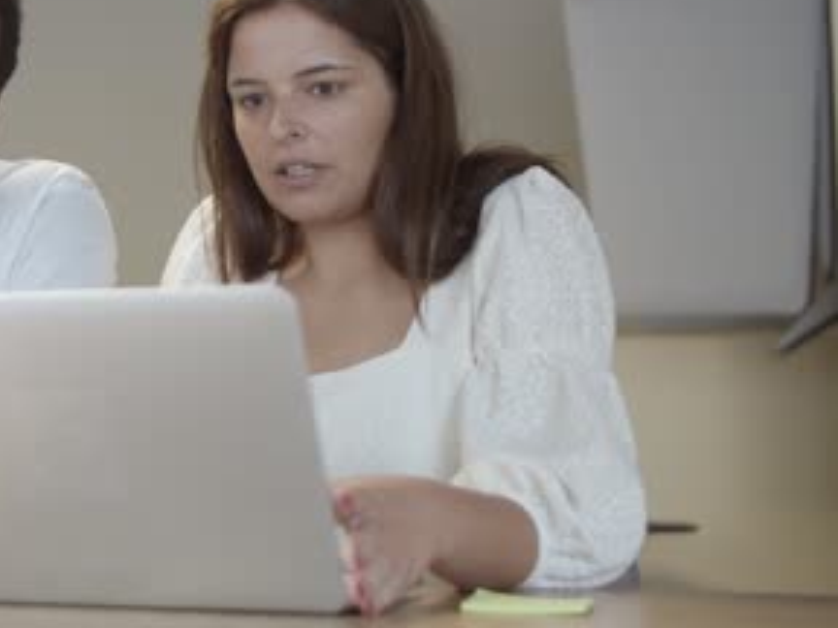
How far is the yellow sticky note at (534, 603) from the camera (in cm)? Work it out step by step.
Edges: (461, 601), (593, 605)
Physical span ≈ 8.3 cm
Apparent span = √((593 − 461)² + (605 − 601)²) = 132 px
Focal length ≈ 2980 px
Distance from the camera = focal length × physical span / apparent span = 2980 × 8.3 / 132 = 187.4 cm
